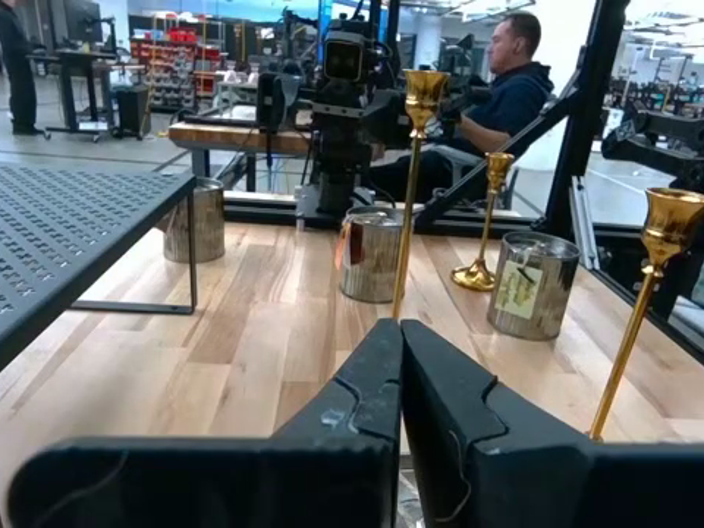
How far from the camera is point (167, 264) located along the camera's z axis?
0.60 m

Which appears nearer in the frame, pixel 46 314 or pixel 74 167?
pixel 46 314

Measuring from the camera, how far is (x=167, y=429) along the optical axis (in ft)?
1.12

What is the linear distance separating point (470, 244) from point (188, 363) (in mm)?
519

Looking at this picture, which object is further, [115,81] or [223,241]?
[115,81]

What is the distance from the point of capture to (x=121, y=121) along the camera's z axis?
3555mm

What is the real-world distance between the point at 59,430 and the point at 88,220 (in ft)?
0.49

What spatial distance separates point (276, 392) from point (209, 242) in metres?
0.29

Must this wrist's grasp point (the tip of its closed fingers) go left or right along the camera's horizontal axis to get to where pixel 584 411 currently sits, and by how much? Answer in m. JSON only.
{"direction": "right", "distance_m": 0.187}

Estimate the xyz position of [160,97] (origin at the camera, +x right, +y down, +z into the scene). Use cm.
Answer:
(-140.8, -122.5, 350.2)

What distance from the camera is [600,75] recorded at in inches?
28.14

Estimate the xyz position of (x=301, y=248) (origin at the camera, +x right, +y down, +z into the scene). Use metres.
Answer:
(-0.075, -0.023, 0.710)

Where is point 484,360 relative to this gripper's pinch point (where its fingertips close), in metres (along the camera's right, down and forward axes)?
(0.118, 0.074, 0.352)

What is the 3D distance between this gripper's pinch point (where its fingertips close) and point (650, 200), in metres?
0.21

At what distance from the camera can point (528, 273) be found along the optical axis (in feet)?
1.56

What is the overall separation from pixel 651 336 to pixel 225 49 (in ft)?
11.06

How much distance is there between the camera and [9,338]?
0.19m

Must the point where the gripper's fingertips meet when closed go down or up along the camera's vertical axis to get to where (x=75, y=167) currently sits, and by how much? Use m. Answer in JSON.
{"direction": "up", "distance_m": 0.107}

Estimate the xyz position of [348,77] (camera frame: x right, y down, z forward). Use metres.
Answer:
(-0.004, -0.223, 0.568)

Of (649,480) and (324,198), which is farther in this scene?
(324,198)

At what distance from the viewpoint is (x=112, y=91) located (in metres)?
3.49

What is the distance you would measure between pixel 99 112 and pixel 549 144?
381.4 cm

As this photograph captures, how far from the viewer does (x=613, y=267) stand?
2.869 feet

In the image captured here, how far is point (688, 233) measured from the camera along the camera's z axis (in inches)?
9.91

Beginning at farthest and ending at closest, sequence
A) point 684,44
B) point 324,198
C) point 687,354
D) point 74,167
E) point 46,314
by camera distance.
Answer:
1. point 684,44
2. point 324,198
3. point 687,354
4. point 74,167
5. point 46,314

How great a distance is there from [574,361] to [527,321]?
0.194 feet

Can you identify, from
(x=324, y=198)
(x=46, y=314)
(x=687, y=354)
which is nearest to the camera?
(x=46, y=314)
